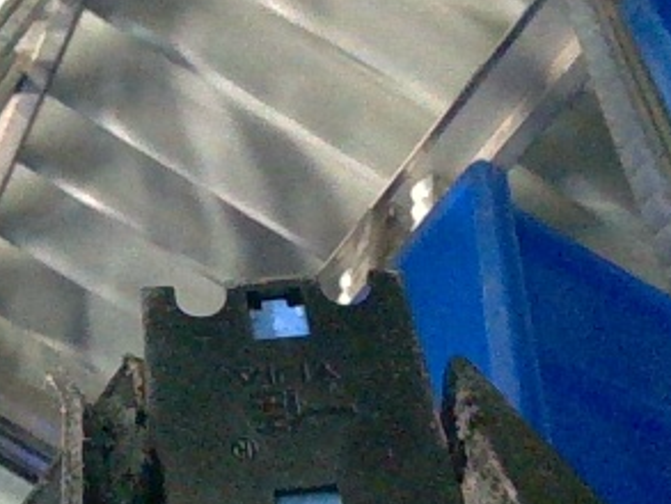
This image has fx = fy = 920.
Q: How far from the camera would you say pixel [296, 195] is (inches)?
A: 44.1 in
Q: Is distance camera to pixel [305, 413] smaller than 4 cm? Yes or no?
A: No
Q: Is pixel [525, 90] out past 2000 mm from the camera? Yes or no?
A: No
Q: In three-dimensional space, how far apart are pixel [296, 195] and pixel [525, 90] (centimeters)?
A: 30.7 cm
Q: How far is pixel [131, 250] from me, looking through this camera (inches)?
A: 47.1 in
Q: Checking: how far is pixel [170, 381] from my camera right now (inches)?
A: 3.5 in
